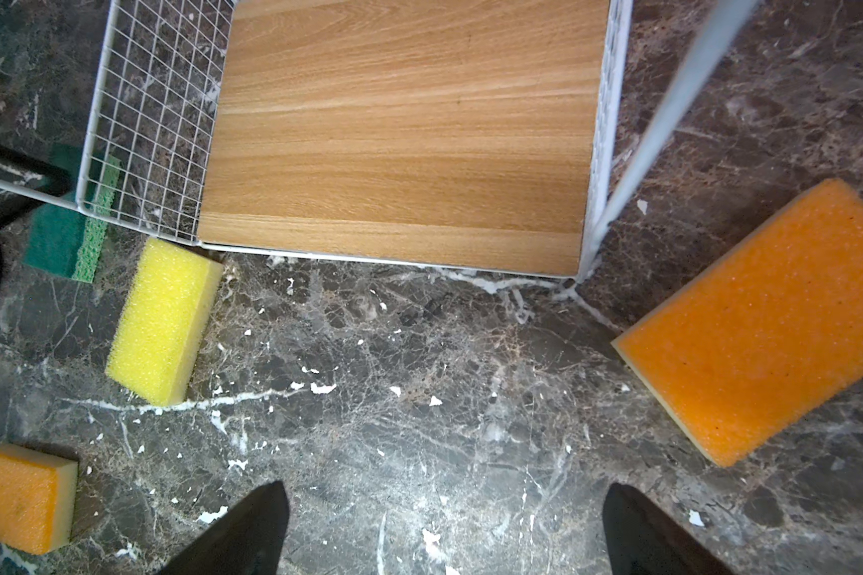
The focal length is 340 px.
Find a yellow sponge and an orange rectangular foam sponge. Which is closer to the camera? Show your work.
Yellow sponge: pixel (156, 341), depth ≈ 26.9 cm
Orange rectangular foam sponge: pixel (809, 304), depth ≈ 15.2 cm
Depths: 15.2 < 26.9
Closer to the camera: orange rectangular foam sponge
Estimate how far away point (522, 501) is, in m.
0.200
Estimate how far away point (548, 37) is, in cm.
20.2
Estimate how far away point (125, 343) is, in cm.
27.9
